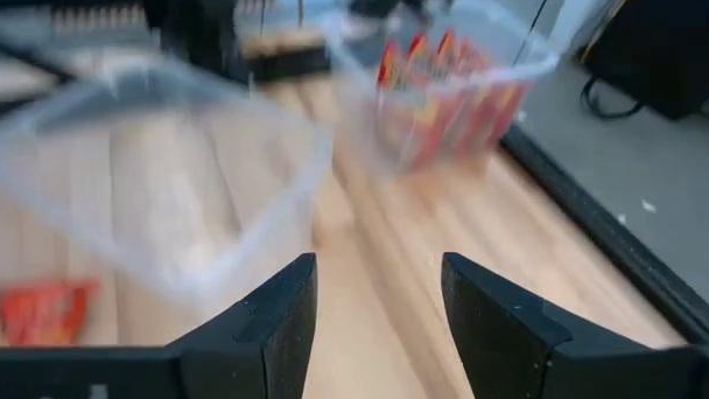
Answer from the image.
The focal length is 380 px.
Distance of the point at (42, 166) from the lens (millimetres)? Roughly is fine.

483mm

Are the camera and the point at (177, 323) less than 570mm apart? (Y/N)

Y

What's the distance to the point at (46, 152) from the camera position (millimetres)? Roughly is fine.

497mm

Length of the straight line joining the point at (527, 125) and the point at (109, 333) (millimetres)? Roughly is fine.

2028mm

